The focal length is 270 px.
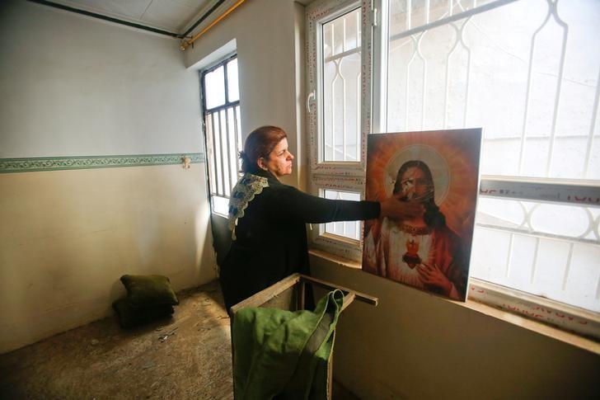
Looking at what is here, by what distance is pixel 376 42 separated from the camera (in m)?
1.25

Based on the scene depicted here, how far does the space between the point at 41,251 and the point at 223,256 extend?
4.86 ft

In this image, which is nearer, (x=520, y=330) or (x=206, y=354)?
(x=520, y=330)

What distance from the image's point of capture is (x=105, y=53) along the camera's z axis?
7.57 ft

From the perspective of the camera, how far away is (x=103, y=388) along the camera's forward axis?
1.75 m

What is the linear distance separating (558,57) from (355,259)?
113cm

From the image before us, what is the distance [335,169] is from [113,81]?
2169 millimetres

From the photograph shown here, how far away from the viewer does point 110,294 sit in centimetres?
252

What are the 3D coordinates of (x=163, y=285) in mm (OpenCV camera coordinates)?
(-1223, 769, 2455)

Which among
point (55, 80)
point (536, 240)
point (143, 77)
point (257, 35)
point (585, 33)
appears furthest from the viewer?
point (143, 77)

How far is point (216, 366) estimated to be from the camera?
6.27 feet

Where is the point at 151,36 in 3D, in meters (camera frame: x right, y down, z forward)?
(-1.36, -1.49, 2.51)

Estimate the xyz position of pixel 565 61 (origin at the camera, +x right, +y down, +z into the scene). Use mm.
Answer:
(845, -440, 870)

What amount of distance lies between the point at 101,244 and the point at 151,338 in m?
0.94

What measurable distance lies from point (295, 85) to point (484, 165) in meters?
1.04

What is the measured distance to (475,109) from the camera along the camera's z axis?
106 cm

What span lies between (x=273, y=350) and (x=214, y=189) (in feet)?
8.10

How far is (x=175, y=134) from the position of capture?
2.74 m

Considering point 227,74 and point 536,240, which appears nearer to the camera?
point 536,240

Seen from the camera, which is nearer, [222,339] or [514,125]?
[514,125]

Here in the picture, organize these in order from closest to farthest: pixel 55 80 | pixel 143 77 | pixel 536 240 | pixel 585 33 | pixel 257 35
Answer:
pixel 585 33, pixel 536 240, pixel 257 35, pixel 55 80, pixel 143 77

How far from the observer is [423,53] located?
1.16 meters

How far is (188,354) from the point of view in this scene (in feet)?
6.66
